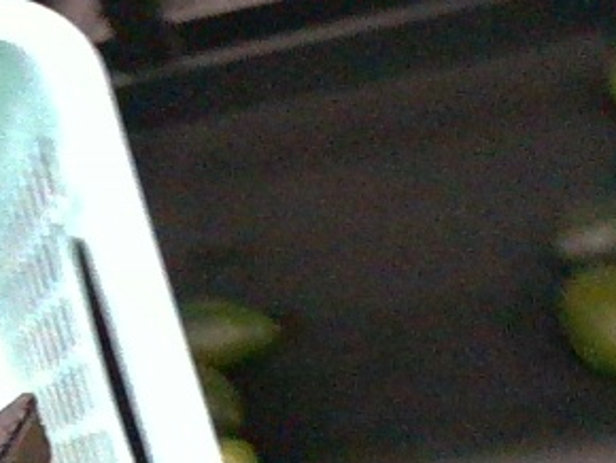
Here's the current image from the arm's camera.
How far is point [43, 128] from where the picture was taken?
Point [43, 128] sits about 313 mm away.
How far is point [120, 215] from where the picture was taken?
Point [120, 215] sits about 290 mm away.
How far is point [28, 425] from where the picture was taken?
Point [28, 425] sits about 105 mm away.
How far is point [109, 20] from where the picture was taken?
Point [109, 20] sits about 915 mm away.
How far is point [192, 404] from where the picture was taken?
Point [192, 404] sits about 291 mm away.
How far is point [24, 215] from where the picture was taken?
Point [24, 215] sits about 370 mm away.
